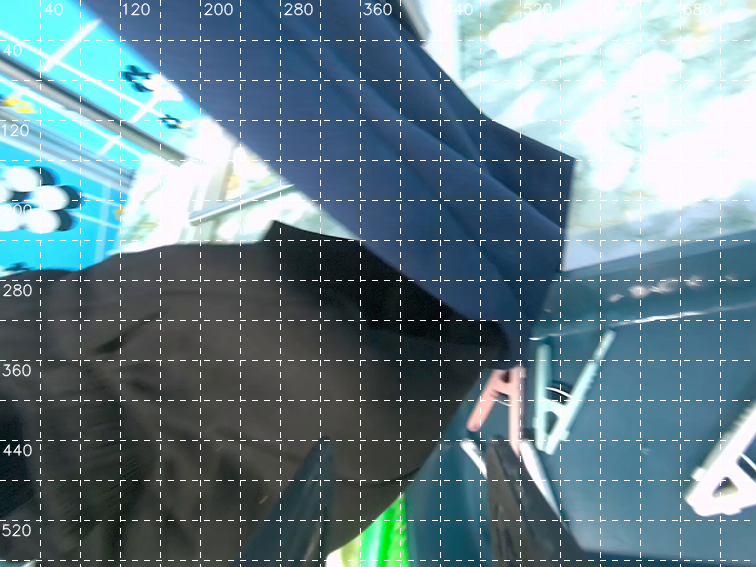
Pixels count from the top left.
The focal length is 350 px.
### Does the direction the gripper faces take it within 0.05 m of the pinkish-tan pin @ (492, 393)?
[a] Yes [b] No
b

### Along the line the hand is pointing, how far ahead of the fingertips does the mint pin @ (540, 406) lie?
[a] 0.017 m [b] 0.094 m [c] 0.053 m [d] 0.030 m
b

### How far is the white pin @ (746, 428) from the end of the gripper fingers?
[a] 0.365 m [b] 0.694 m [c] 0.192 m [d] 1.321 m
c

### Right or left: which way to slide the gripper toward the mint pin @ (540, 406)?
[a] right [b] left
a

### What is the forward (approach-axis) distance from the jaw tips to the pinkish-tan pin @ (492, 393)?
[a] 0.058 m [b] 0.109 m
b

